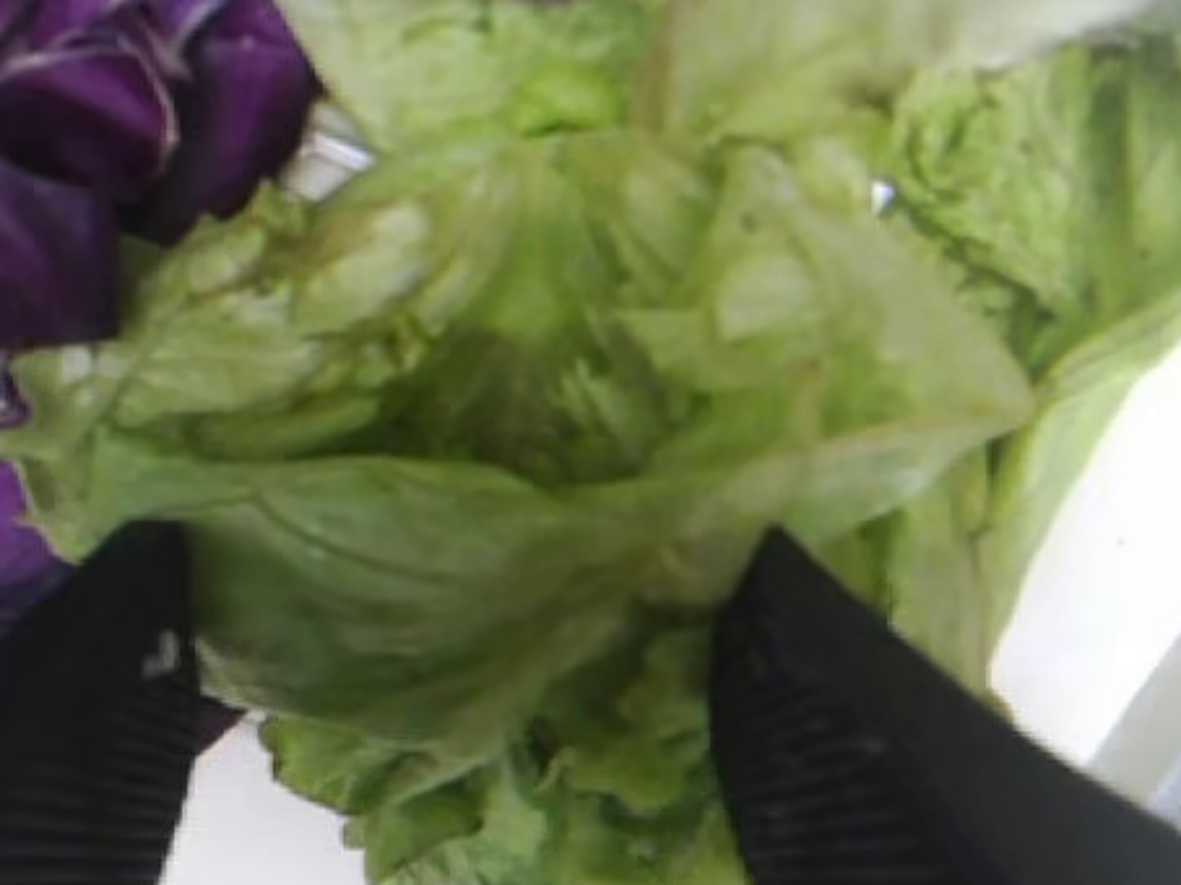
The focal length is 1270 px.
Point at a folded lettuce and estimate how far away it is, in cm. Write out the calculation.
Pixel: (581, 365)
Endpoints: (335, 103), (1031, 555)
Size in pixels = √((1031 - 335)² + (555 - 103)²) = 830 px
Actual size ≈ 8.5 cm
Depth = focal length × actual size / size in pixels = 1270 × 8.5 / 830 = 13.0 cm
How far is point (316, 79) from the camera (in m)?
0.13
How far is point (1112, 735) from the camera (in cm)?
16.1
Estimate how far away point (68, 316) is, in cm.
12.3
